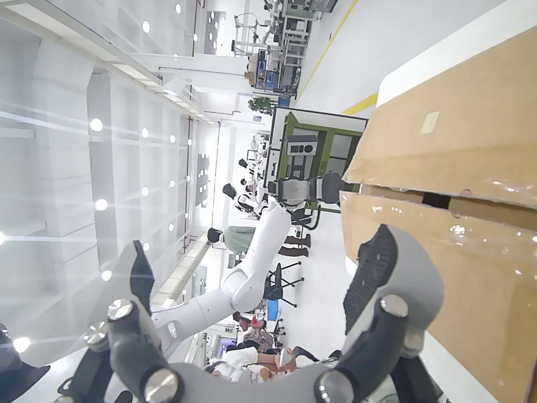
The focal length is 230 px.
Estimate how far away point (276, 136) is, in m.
2.005
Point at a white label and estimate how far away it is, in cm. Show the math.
Position in the image: (430, 121)
Endpoints: (425, 133), (434, 111)
Span in pixels = sqrt((434 - 425)^2 + (133 - 111)^2) = 24 px
True span: about 2.1 cm
Distance from the camera = focal length * true span / span in pixels = 230 * 2.1 / 24 = 20.1 cm
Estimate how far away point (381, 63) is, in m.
1.826
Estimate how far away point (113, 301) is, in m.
0.083
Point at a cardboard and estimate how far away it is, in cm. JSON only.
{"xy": [490, 127], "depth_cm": 14.6}
